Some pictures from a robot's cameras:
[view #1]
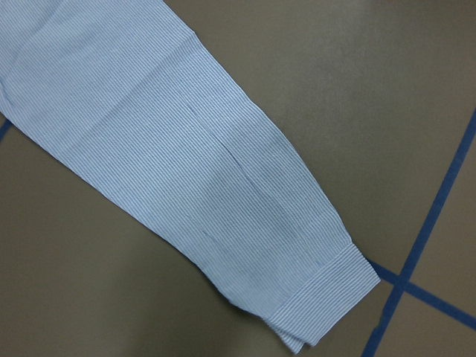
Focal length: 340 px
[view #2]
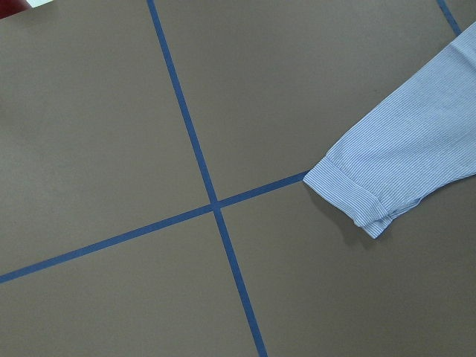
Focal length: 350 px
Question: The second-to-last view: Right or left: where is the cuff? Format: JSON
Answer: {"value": "right"}

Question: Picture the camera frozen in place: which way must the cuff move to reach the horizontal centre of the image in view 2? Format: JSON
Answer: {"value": "left"}

